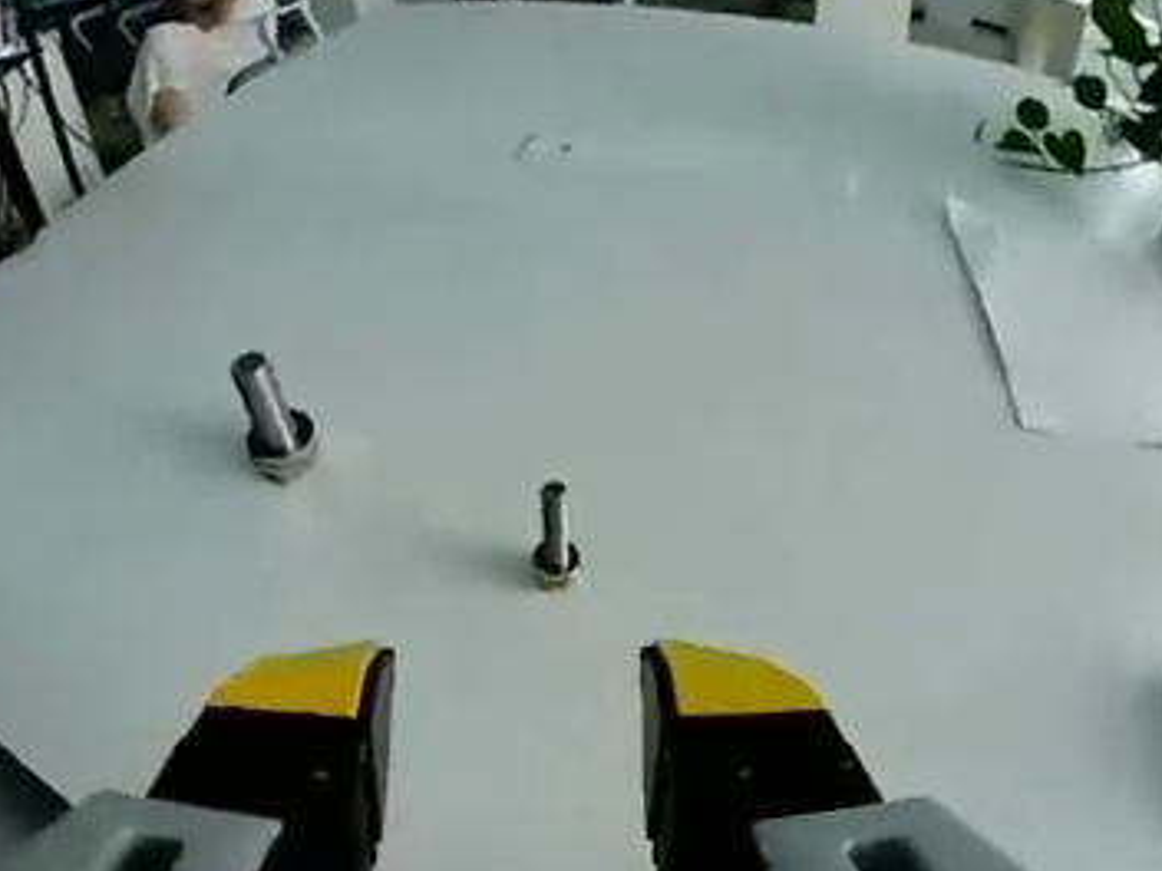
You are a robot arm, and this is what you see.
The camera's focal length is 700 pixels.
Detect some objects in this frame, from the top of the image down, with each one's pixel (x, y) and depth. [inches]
metal bolt: [272, 420], 12.6 in
metal bolt: [552, 529], 10.1 in

